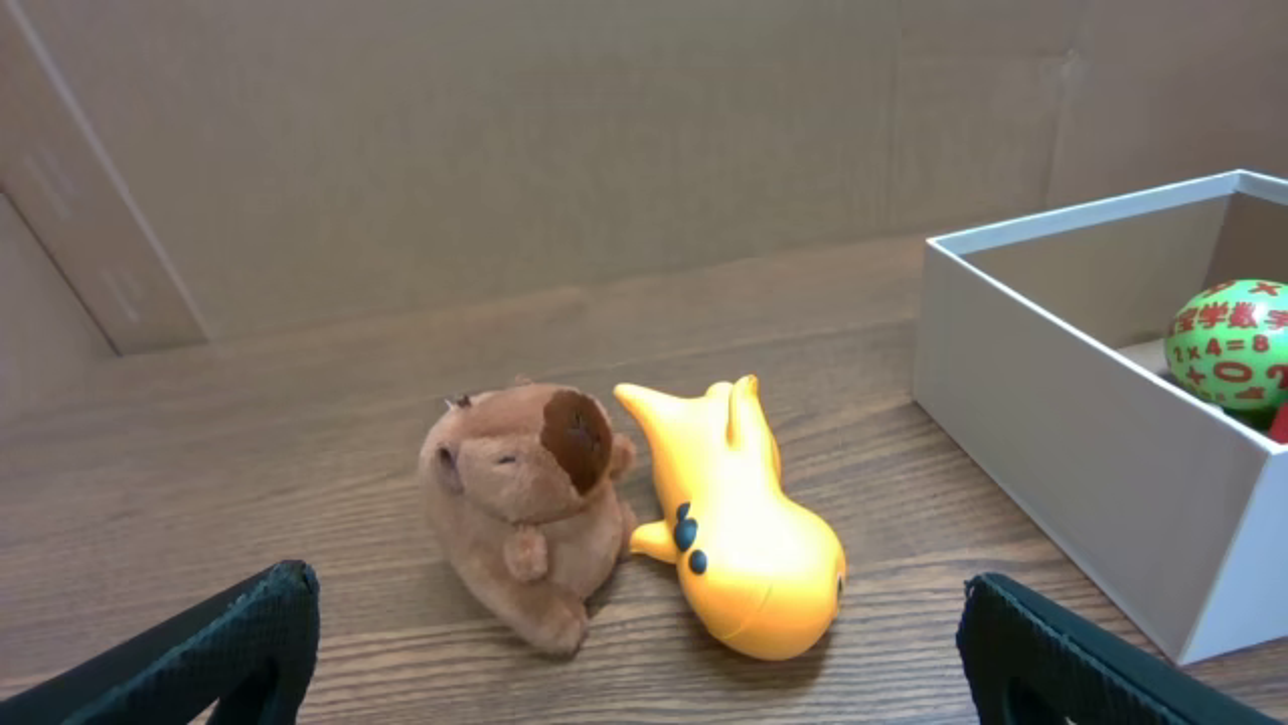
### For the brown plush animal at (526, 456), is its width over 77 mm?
yes

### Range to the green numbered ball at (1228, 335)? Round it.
31 cm

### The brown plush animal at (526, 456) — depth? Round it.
25 cm

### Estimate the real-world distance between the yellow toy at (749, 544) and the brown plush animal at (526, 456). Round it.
9 cm

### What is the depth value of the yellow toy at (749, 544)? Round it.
24 cm

